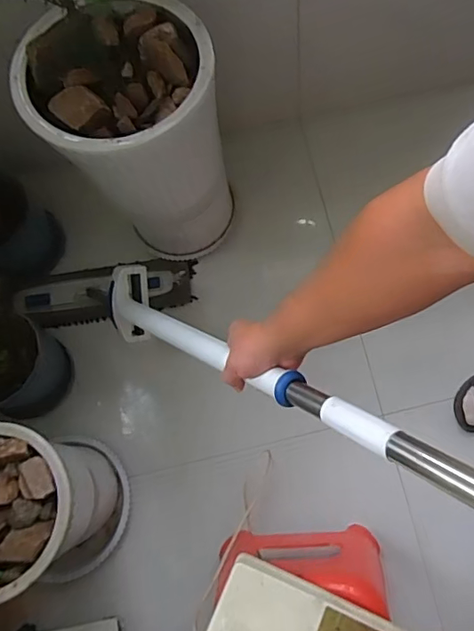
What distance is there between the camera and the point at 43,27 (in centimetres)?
80.5

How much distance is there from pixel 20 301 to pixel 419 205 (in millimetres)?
1086

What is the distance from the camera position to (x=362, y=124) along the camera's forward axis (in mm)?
1405

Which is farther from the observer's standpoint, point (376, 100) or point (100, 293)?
point (376, 100)

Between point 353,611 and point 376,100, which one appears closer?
point 353,611

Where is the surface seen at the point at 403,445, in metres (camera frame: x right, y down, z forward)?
(0.134, 0.102, 0.400)

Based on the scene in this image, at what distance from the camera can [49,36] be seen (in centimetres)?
77.4

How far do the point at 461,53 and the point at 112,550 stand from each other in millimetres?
1407

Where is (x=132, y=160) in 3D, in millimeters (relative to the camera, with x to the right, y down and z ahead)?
(-154, -240, 780)

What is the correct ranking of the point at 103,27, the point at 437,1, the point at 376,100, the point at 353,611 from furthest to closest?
the point at 376,100
the point at 437,1
the point at 103,27
the point at 353,611

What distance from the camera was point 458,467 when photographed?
0.366 metres

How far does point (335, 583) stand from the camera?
0.747 metres

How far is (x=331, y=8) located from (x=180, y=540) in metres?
1.192

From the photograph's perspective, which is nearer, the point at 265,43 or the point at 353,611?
the point at 353,611

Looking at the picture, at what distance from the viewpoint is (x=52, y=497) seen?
2.687ft

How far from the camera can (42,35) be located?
0.772 meters

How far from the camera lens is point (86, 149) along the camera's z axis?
0.754 metres

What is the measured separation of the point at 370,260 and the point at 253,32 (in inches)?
36.97

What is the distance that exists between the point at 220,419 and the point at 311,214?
0.669 meters

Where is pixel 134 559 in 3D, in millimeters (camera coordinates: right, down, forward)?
(-196, 484, 1097)

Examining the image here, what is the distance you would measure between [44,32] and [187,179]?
302mm

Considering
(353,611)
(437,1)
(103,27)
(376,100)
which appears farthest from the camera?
(376,100)

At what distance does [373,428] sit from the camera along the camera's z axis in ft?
1.397
